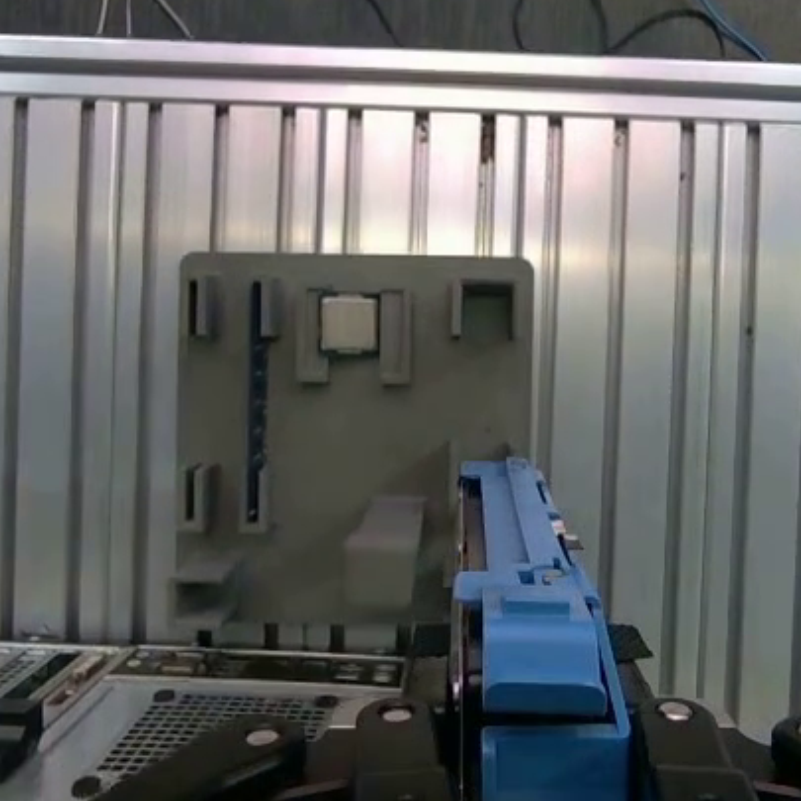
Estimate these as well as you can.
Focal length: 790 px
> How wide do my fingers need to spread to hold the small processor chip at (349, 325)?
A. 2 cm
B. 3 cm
B
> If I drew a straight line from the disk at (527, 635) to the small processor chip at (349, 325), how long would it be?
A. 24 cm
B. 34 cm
B
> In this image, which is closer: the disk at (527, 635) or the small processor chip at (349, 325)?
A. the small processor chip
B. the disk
B
